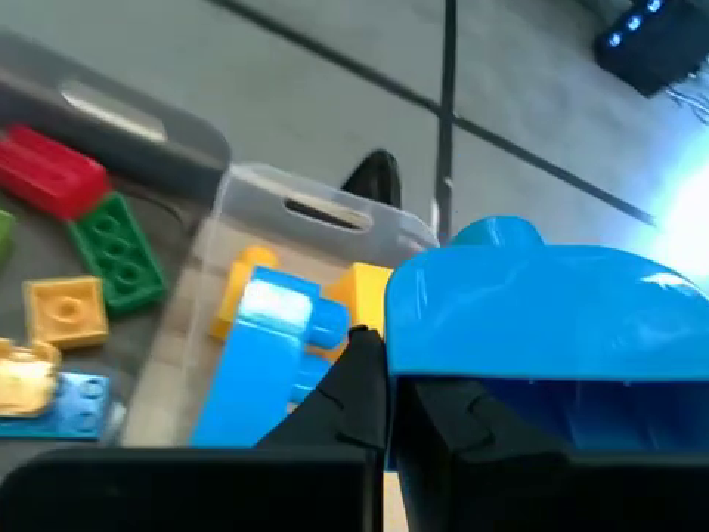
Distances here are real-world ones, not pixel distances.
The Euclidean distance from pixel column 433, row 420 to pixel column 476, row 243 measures 6 centimeters.
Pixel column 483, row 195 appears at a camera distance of 193 centimeters.
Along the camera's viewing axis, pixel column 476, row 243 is 12 centimeters out.
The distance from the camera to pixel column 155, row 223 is 29 centimeters.
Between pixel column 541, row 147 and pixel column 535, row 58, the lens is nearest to pixel column 541, row 147.
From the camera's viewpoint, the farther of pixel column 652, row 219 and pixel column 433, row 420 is pixel column 652, row 219.
